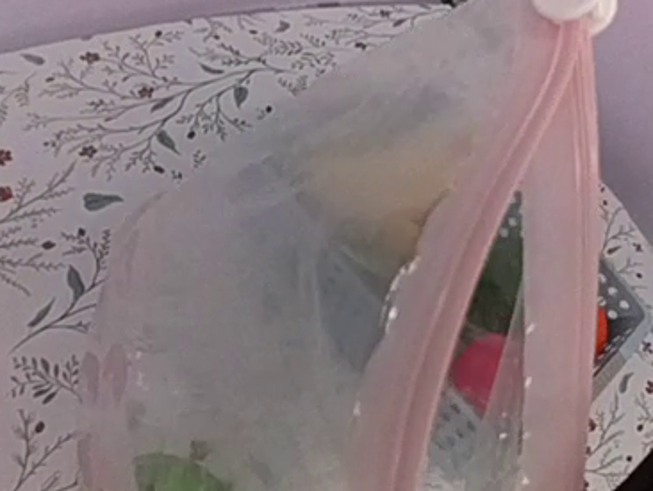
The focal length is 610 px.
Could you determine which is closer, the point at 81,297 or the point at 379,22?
the point at 81,297

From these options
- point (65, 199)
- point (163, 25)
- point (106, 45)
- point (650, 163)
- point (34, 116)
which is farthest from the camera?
point (650, 163)

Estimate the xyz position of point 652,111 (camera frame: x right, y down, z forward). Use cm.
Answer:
(38.5, -16.8, 64.6)

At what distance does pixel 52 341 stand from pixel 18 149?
18.2 cm

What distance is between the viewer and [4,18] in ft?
1.677

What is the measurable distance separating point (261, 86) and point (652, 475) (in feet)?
1.750

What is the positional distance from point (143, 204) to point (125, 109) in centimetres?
11.2

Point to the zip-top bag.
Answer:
(236, 413)

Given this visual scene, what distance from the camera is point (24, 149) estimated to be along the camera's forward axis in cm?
46.9

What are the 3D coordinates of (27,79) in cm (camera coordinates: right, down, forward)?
(-28.1, -15.8, 51.4)

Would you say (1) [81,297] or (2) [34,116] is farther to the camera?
(2) [34,116]

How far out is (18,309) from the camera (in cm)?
39.2

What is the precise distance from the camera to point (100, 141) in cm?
49.5

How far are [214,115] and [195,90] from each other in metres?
0.038

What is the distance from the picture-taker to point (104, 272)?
42.7cm

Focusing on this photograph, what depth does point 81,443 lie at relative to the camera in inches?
13.86

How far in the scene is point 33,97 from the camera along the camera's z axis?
50.4cm

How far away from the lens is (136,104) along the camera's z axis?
1.741ft
